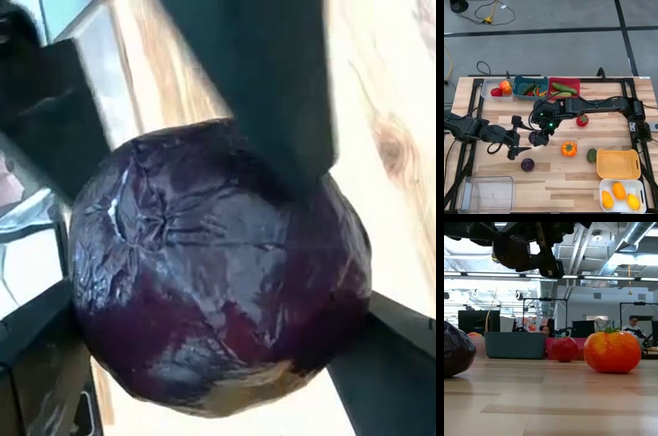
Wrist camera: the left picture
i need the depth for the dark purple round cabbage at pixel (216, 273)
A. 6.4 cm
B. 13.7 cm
A
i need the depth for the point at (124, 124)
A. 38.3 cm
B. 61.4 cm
A
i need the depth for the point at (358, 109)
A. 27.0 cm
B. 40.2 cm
A
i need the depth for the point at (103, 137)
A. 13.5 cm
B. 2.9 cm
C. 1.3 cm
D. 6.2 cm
A
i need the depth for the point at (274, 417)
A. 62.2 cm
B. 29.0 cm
B
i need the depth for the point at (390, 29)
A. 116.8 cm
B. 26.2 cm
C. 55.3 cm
B
